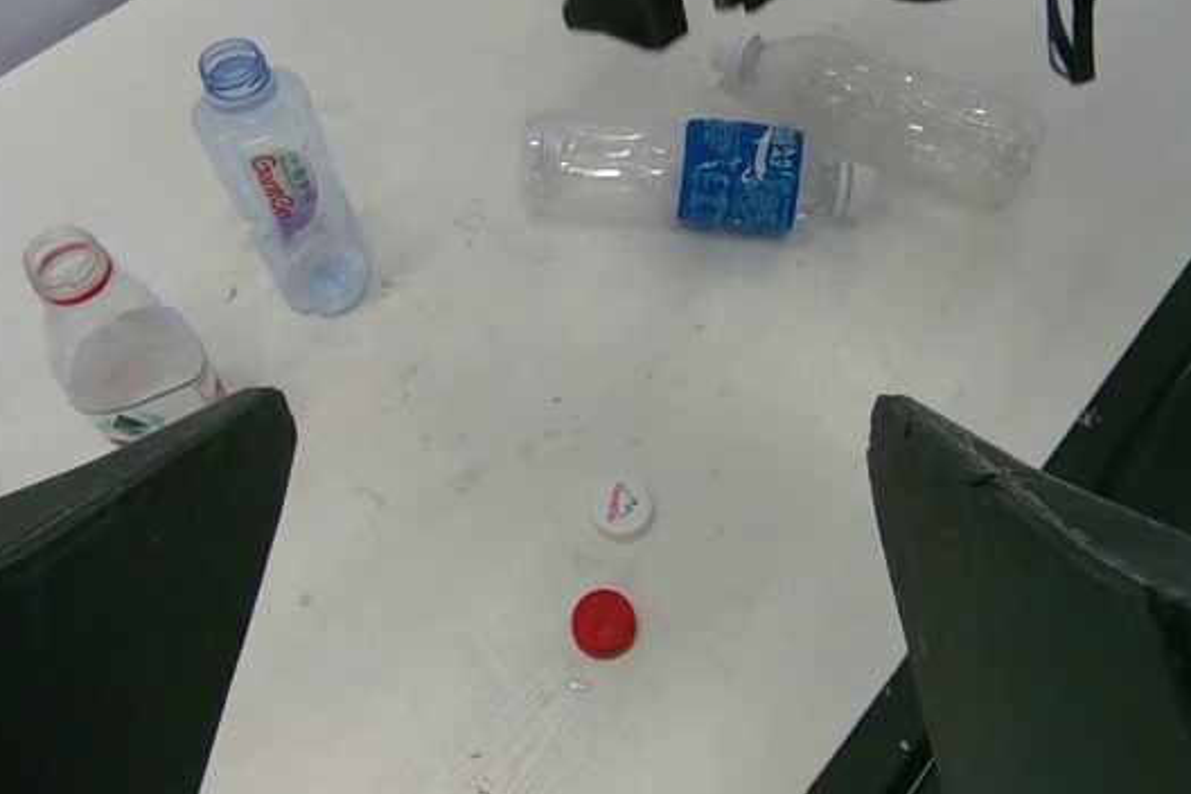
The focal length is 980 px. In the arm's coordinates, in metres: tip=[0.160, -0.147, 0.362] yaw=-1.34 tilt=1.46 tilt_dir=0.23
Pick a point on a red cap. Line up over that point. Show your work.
Red cap: at (605, 614)
Where the gripper would land: (593, 761)
Offset right in the picture: about 0.004 m
Offset up in the picture: about 0.065 m
Picture right, in the arm's axes = (cos(yaw), sin(yaw)) = (cos(-1.34), sin(-1.34)) = (0.229, -0.973)
Picture up, in the arm's axes = (-sin(yaw), cos(yaw)) = (0.973, 0.229)
Move = offset right * picture right + offset up * picture up = 0.004 * (0.229, -0.973) + 0.065 * (0.973, 0.229) = (0.064, 0.011) m
New position = tip + move = (0.160, -0.147) + (0.064, 0.011) = (0.224, -0.136) m
Distance to move = sqrt(0.064^2 + 0.011^2) = 0.065 m
Lined up already (within 0.02 m)? 0.065 >= 0.02, so no
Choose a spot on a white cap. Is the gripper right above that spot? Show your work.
White cap: at (619, 504)
Where the gripper would land: (593, 761)
Offset right in the picture: about 0.010 m
Offset up in the picture: about 0.121 m
Picture right, in the arm's axes = (cos(yaw), sin(yaw)) = (cos(-1.34), sin(-1.34)) = (0.229, -0.973)
Picture up, in the arm's axes = (-sin(yaw), cos(yaw)) = (0.973, 0.229)
Move = offset right * picture right + offset up * picture up = 0.010 * (0.229, -0.973) + 0.121 * (0.973, 0.229) = (0.120, 0.018) m
New position = tip + move = (0.160, -0.147) + (0.120, 0.018) = (0.280, -0.129) m
Distance to move = sqrt(0.120^2 + 0.018^2) = 0.121 m
Lined up (within 0.02 m)? 0.121 >= 0.02, so no
